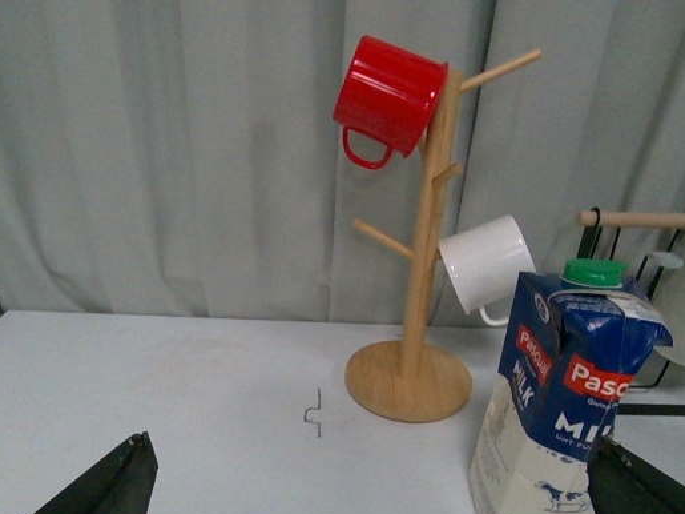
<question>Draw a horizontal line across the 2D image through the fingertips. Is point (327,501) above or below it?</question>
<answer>Below</answer>
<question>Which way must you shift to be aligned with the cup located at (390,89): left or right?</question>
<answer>Right</answer>
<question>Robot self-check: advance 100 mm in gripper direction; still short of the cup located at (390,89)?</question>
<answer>Yes</answer>
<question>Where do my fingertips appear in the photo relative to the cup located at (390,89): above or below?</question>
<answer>Below</answer>
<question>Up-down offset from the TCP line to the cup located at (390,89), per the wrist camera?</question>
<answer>Up: 28 mm</answer>
